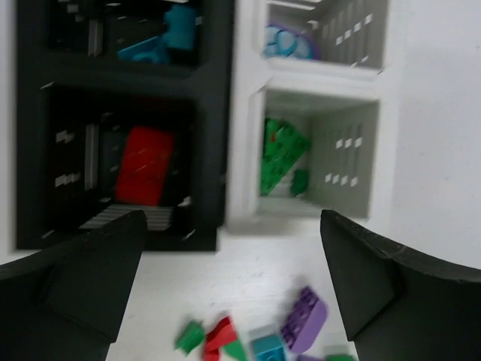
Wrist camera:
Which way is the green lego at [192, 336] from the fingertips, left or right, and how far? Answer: 4.5 centimeters to the left
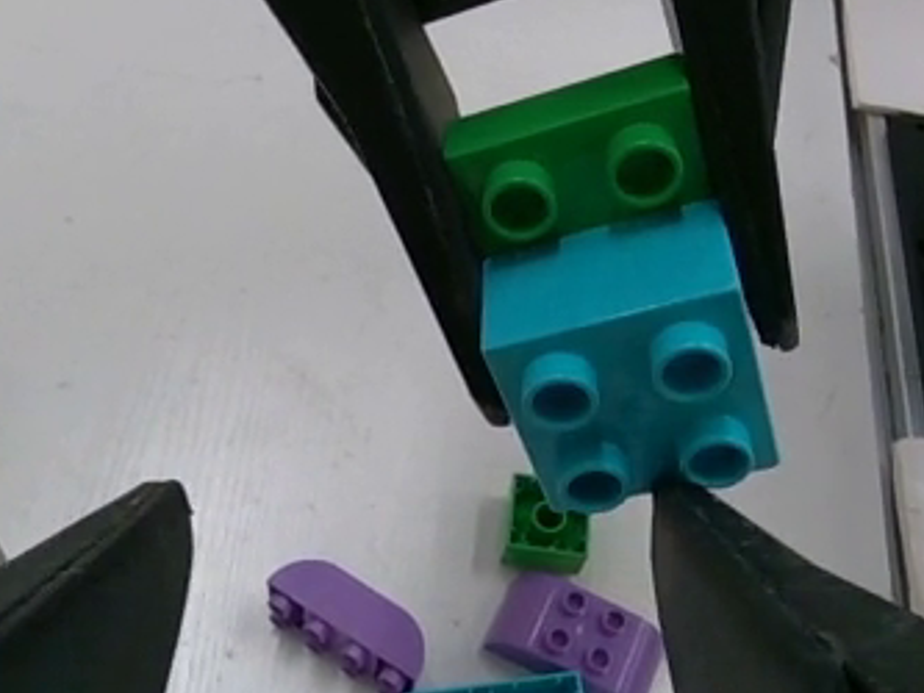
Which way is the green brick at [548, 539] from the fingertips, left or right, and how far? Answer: 4.2 centimeters to the right
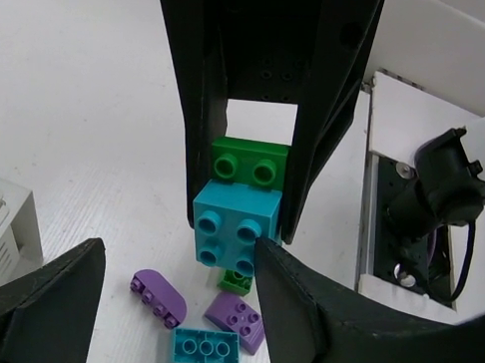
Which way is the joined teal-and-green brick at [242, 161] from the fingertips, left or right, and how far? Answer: 2.7 centimeters to the right
